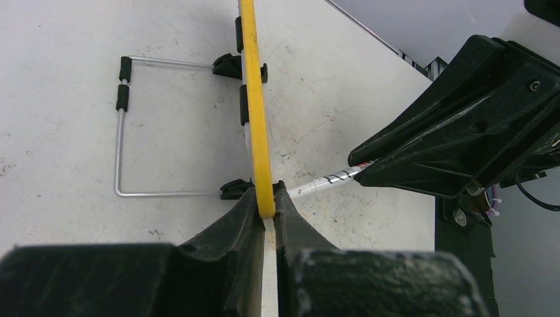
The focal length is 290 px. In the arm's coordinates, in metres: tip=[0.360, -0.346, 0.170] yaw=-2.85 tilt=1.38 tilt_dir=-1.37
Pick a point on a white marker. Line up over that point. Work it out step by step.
White marker: at (337, 178)
Going straight down, the gripper lands at: (200, 244)
Offset right in the picture ≈ 0.064 m
Offset up in the picture ≈ 0.031 m
Picture right, in the arm's axes = (cos(yaw), sin(yaw)) = (cos(-2.85), sin(-2.85)) = (-0.958, -0.287)
Picture up, in the arm's axes = (-sin(yaw), cos(yaw)) = (0.287, -0.958)
Move = offset right * picture right + offset up * picture up = 0.064 * (-0.958, -0.287) + 0.031 * (0.287, -0.958) = (-0.052, -0.048) m
New position = tip + move = (0.360, -0.346) + (-0.052, -0.048) = (0.308, -0.394) m
Length of the move = sqrt((-0.052)^2 + (-0.048)^2) = 0.071 m
Lined up to begin with (within 0.02 m)? 0.071 >= 0.02, so no
